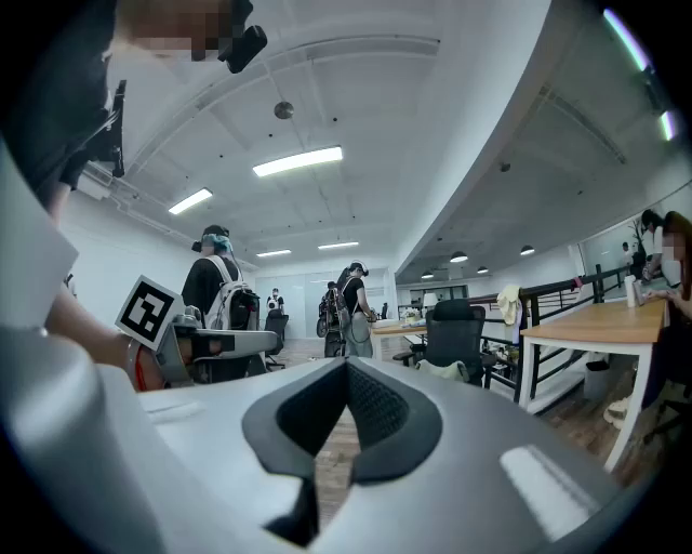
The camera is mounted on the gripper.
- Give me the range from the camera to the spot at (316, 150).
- 5.3 ft.
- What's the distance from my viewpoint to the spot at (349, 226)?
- 16.4 ft.
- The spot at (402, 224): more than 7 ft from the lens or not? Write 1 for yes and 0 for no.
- 1
